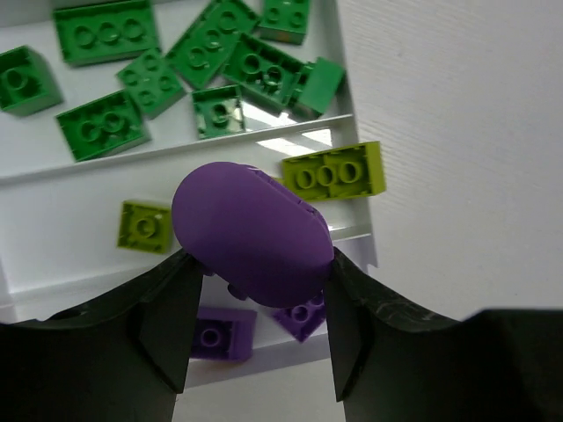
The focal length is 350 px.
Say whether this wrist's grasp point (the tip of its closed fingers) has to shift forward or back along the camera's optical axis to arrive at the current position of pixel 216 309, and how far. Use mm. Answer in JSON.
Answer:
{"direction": "forward", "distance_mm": 100}

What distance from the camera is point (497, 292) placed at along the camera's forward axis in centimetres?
28.3

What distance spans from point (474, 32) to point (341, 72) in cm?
12.7

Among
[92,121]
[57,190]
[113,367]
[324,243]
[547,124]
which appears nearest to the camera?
[113,367]

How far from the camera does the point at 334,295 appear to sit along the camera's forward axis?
0.117m

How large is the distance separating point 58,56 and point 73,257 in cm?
13.9

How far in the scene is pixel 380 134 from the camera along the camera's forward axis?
26.1 cm

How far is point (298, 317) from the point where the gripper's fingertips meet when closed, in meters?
0.114

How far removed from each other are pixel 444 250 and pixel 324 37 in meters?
0.187

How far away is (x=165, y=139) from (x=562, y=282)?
34.0 cm

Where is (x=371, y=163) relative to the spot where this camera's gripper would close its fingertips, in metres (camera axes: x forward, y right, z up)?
(0.053, 0.062, 0.046)

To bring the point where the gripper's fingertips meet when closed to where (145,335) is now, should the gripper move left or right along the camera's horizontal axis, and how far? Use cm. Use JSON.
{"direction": "left", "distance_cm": 2.6}

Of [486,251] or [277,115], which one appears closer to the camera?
[277,115]

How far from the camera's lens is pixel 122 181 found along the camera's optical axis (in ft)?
0.804

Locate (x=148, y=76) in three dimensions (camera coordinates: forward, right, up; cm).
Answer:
(22.1, -8.2, 8.9)

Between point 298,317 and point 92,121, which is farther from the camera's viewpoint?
point 298,317

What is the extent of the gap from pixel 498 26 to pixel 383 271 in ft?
0.680

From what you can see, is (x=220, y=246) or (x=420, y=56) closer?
(x=220, y=246)

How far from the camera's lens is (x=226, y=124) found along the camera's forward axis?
0.766 ft

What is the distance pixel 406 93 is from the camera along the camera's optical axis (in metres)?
0.260

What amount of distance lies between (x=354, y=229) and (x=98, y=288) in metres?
0.194

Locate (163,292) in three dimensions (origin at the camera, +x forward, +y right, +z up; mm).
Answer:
(96, -31, -22)

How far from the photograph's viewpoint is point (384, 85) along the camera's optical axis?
10.16 inches

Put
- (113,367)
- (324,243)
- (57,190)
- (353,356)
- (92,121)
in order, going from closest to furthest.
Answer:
(113,367)
(353,356)
(324,243)
(92,121)
(57,190)

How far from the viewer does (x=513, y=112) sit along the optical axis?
0.882ft

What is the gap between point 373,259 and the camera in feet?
0.792

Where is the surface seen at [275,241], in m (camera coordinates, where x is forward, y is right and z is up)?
(0.122, 0.000, -0.010)
